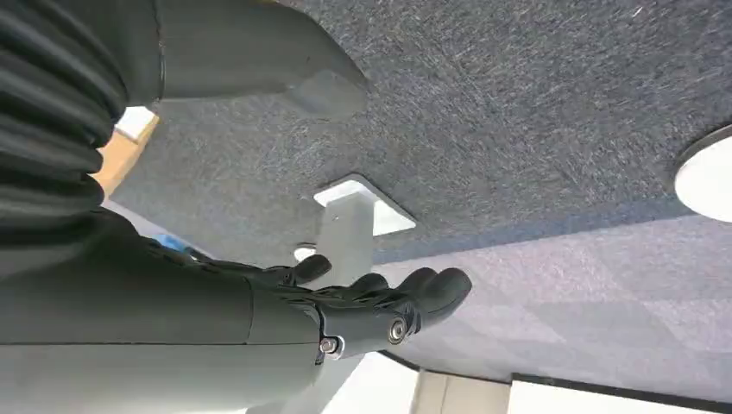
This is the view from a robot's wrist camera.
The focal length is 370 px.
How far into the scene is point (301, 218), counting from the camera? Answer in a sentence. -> The distance between the lens and point (301, 218) is 5.1 feet.
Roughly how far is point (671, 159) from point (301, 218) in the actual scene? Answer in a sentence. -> Point (671, 159) and point (301, 218) are 3.9 feet apart.
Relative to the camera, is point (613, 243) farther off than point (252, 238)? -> no
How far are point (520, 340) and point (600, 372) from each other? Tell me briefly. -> Straight-line distance, point (520, 340) to point (600, 372): 1.6 feet.
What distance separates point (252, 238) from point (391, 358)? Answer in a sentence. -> The distance separating point (252, 238) and point (391, 358) is roughly 6.0 feet.
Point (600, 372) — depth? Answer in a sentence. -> From the look of it, point (600, 372) is 6.4 feet from the camera.
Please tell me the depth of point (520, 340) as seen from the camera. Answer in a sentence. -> From the look of it, point (520, 340) is 6.3 feet from the camera.
